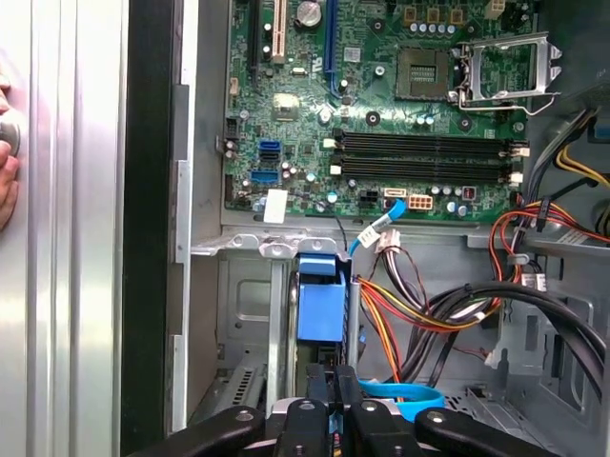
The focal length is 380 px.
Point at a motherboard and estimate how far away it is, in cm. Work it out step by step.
Pixel: (346, 119)
Edges: (228, 100), (524, 112)
Apparent size = √((524 - 228)² + (112 - 100)²) = 296 px
True size ≈ 24.0 cm
Depth = focal length · true size / apparent size = 380 · 24.0 / 296 = 30.8 cm
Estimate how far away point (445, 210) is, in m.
0.308
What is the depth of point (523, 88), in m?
0.300
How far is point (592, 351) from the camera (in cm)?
20.8
